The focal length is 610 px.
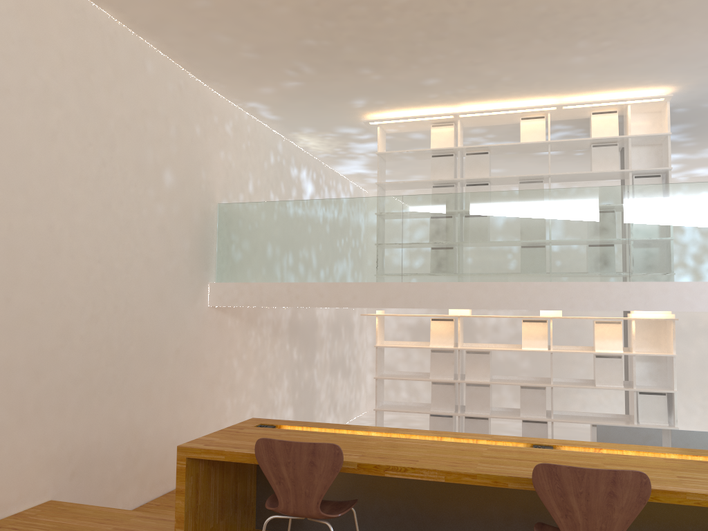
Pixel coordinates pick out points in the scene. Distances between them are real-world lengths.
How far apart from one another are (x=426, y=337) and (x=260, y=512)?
729cm

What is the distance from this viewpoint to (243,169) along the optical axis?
6442 mm

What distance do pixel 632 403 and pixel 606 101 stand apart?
2866 millimetres

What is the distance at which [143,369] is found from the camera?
481 cm

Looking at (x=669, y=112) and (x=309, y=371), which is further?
(x=309, y=371)

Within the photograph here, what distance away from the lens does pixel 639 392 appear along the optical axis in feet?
19.6

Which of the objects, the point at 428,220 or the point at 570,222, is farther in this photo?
the point at 428,220

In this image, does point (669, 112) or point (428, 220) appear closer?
point (428, 220)

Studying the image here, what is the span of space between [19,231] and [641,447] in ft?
11.9

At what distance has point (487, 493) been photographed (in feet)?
10.1

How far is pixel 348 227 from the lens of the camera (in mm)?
5509

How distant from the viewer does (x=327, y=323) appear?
8882 mm

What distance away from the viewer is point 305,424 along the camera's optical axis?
3319 millimetres

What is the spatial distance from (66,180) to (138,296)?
3.58ft

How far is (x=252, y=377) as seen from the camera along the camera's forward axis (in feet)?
21.7

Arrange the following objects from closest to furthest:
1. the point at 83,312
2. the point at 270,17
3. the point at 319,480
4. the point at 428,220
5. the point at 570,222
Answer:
the point at 319,480 → the point at 83,312 → the point at 270,17 → the point at 570,222 → the point at 428,220

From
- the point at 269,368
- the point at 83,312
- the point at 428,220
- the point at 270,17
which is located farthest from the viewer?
the point at 269,368

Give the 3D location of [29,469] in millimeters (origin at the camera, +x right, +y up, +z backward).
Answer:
(-1983, -1248, -3746)

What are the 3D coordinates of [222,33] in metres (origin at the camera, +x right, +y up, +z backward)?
(-1.02, 1.81, -4.79)

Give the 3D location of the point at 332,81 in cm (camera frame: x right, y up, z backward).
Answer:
(-20, 168, -562)

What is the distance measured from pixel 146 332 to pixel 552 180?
417cm

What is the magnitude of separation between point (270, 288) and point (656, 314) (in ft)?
11.7

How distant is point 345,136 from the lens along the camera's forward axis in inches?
292
